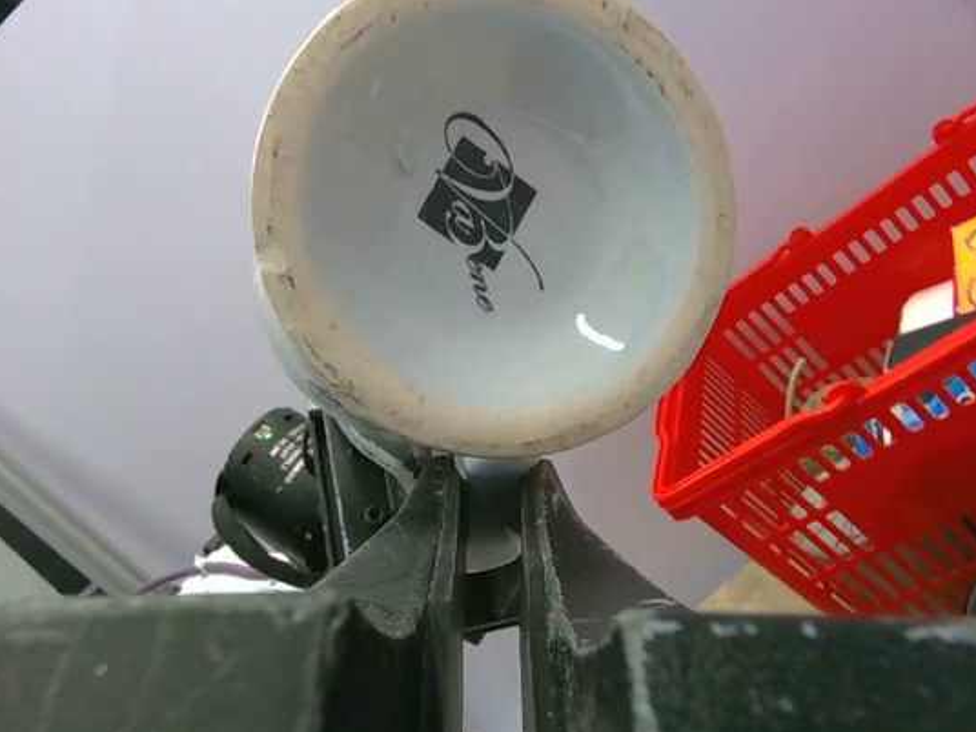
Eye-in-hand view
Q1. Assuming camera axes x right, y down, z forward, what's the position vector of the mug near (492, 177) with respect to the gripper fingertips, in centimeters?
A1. (0.0, -4.6, -5.3)

